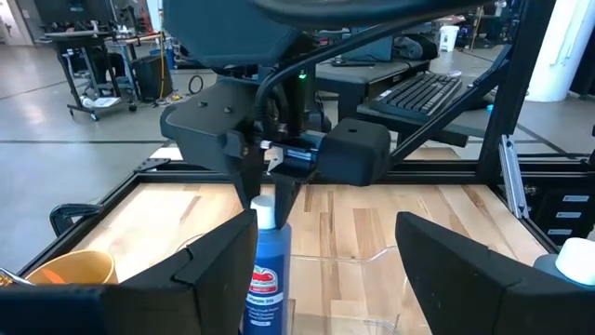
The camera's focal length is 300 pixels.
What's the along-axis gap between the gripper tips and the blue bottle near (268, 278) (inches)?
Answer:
Estimated 5.0 in.
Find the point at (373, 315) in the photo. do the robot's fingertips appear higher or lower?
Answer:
In the photo, the robot's fingertips appear higher than the point at (373, 315).
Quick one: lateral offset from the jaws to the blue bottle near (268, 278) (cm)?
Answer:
Best guess: 4.0 cm left.
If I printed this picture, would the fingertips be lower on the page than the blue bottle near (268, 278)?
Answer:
No.
